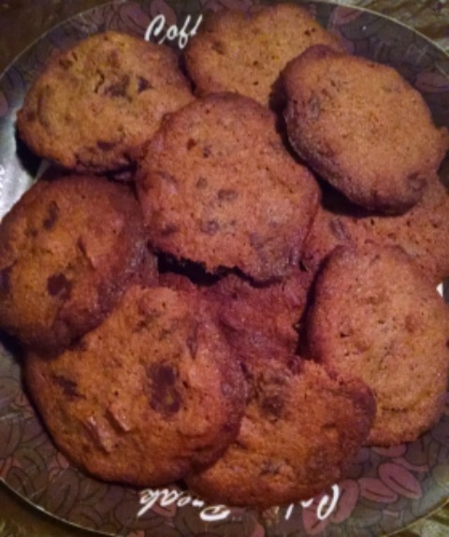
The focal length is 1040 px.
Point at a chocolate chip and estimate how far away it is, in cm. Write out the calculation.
Position in the image: (163, 389)
Opposite edges: (157, 364), (169, 414)
Span in pixels = √((169 - 157)² + (414 - 364)²) = 51 px
True span ≈ 1.7 cm
Depth = focal length · true span / span in pixels = 1040 · 1.7 / 51 = 34.7 cm
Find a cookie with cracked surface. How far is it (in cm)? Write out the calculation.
Position in the image: (143, 391)
Opposite edges: (46, 423), (235, 359)
Span in pixels = √((235 - 46)² + (423 - 359)²) = 200 px
True span ≈ 6.7 cm
Depth = focal length · true span / span in pixels = 1040 · 6.7 / 200 = 34.8 cm
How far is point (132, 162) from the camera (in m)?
0.366
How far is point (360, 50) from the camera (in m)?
0.414
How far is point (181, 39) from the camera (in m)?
0.414
